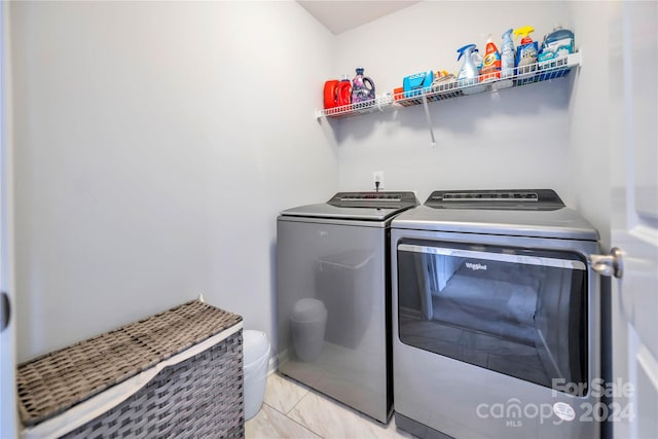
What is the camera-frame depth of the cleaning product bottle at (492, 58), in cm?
145.8
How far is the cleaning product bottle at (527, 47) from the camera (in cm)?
136.2
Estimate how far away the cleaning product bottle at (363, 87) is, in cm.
194.0
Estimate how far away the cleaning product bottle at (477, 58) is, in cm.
153.6
